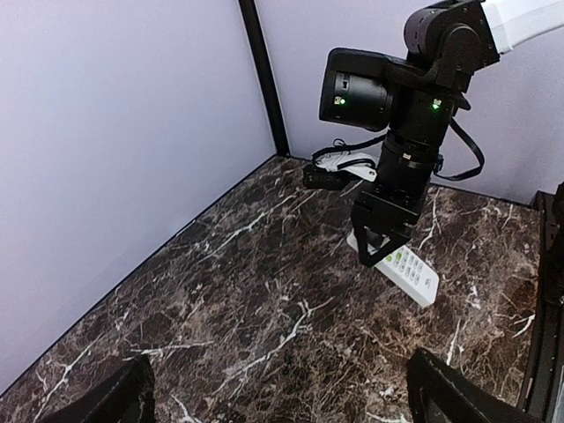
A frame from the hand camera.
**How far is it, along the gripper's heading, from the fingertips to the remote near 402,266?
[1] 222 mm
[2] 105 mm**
[1]

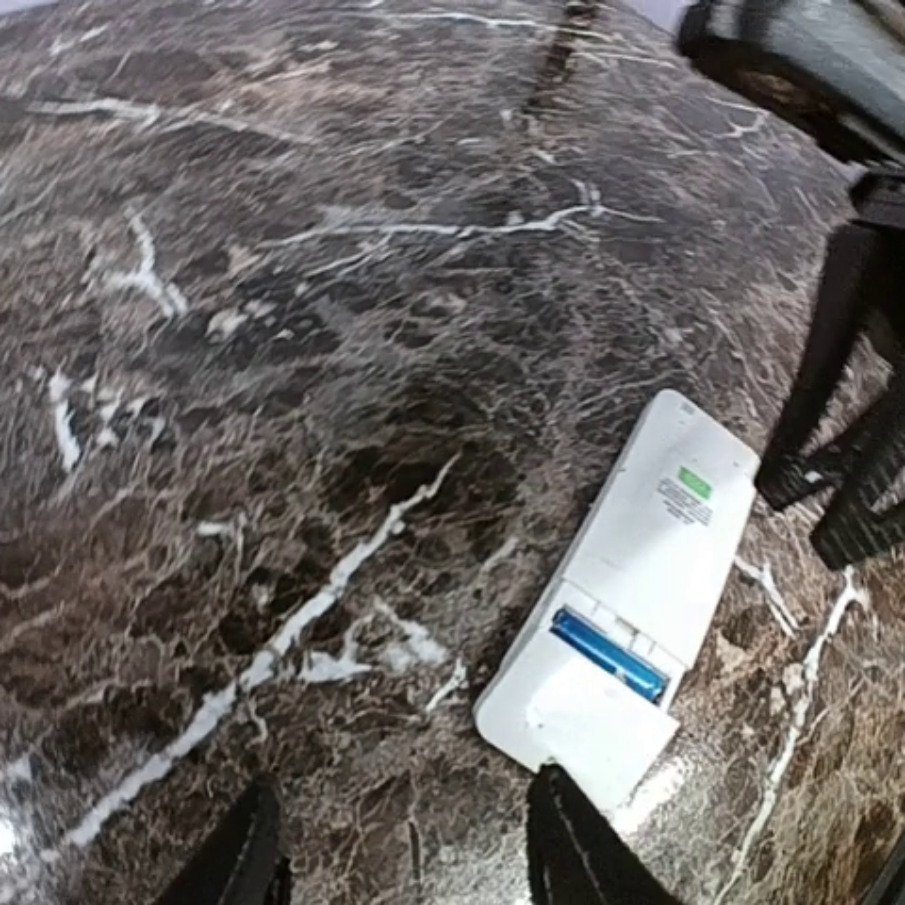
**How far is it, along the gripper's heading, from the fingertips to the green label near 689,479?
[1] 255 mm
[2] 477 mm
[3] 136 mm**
[3]

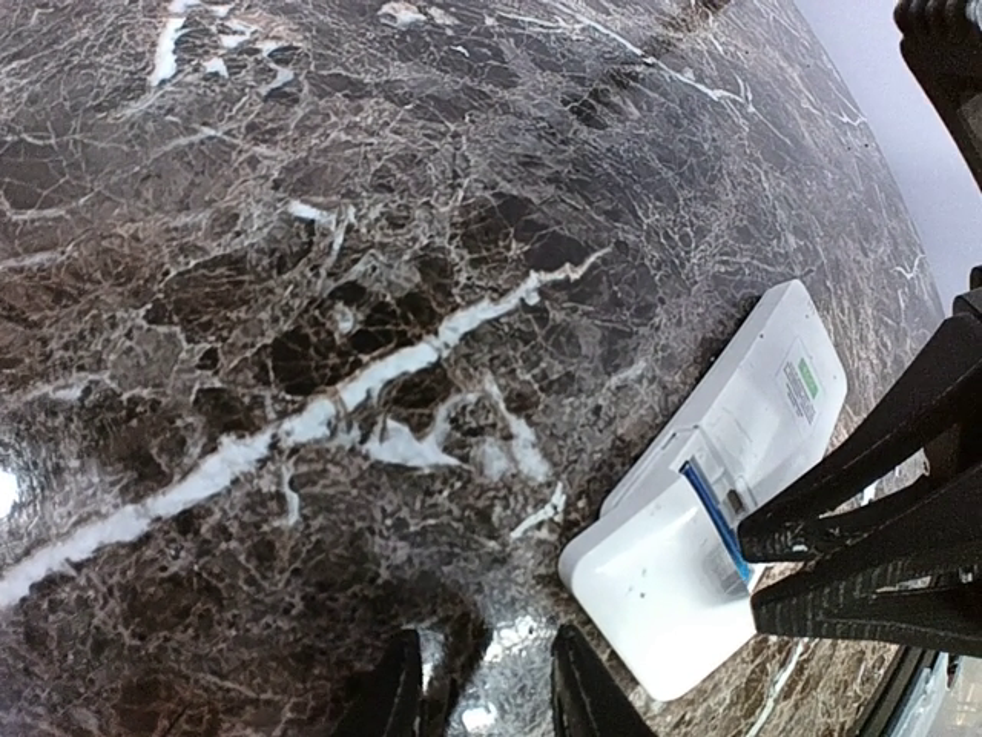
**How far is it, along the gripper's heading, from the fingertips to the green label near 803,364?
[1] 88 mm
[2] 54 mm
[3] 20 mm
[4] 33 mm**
[1]

